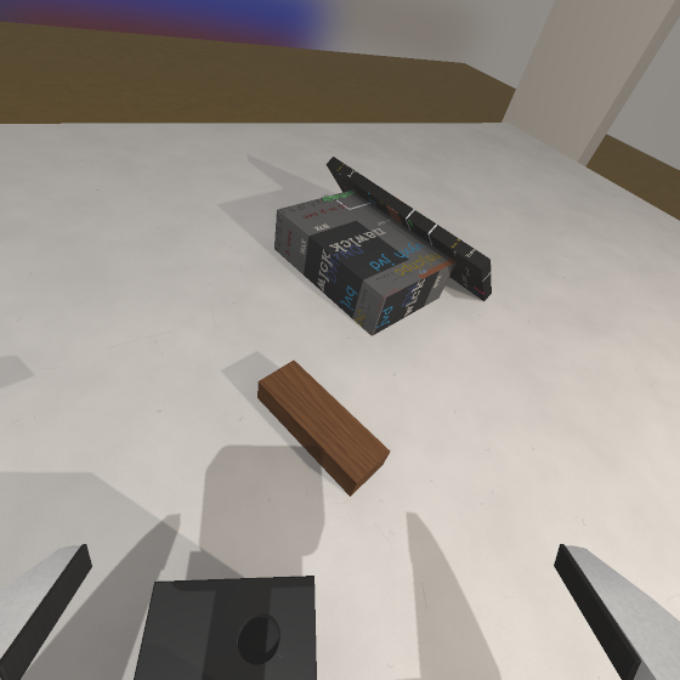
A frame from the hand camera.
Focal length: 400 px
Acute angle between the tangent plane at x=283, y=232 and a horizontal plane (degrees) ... 90°
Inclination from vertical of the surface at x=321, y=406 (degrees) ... 90°
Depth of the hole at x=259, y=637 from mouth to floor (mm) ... 8 mm
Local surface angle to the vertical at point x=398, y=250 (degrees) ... 90°
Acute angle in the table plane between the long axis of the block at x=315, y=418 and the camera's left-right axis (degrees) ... 45°
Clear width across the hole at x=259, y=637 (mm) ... 12 mm
